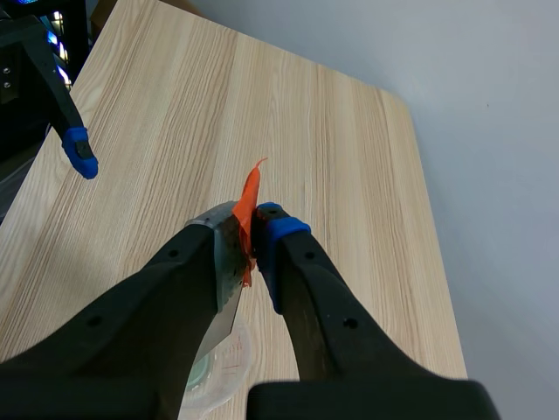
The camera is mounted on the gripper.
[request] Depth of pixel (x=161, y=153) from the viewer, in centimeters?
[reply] 45.8 cm
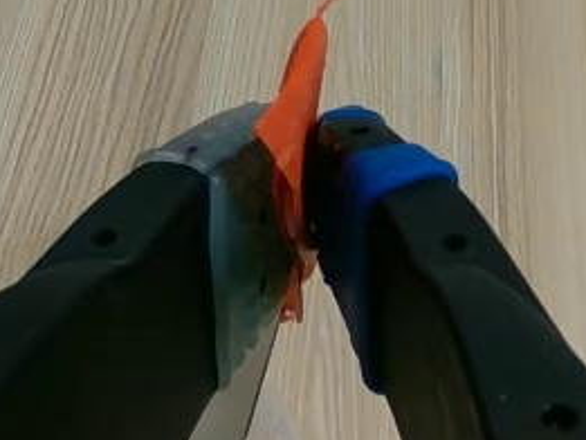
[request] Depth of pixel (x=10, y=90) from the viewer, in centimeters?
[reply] 43.2 cm
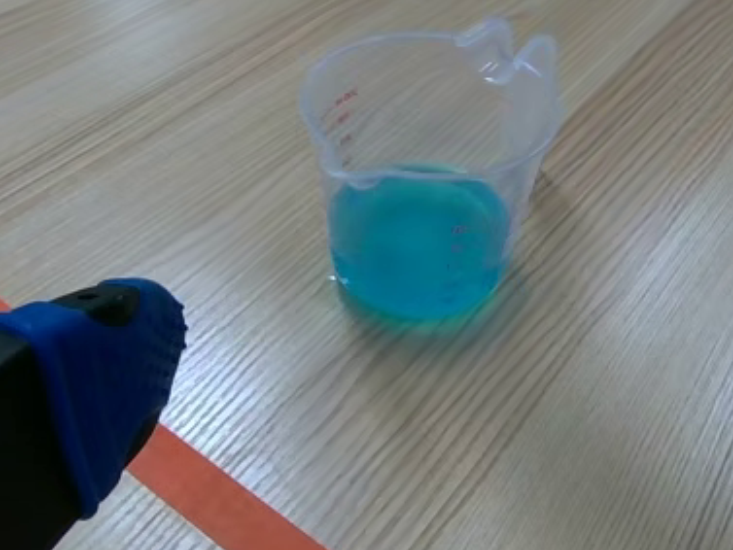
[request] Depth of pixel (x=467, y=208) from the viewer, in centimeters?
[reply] 27.5 cm
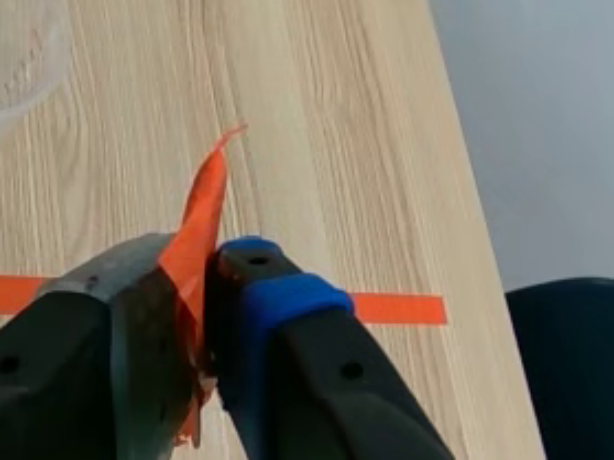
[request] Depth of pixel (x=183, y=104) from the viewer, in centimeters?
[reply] 52.4 cm
